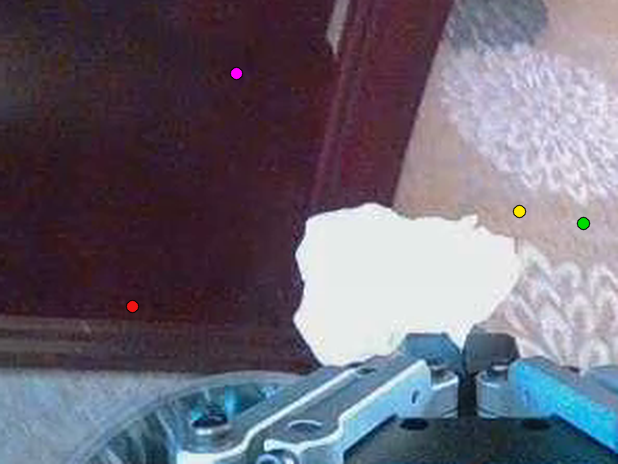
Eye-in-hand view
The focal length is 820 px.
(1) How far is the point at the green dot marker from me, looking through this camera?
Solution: 101.8 cm
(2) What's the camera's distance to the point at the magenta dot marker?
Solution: 93.7 cm
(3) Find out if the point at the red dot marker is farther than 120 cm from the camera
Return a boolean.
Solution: False
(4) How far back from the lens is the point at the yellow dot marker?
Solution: 101.0 cm
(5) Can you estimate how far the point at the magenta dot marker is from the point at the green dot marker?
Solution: 47.5 cm
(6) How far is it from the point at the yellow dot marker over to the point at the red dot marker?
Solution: 50.6 cm
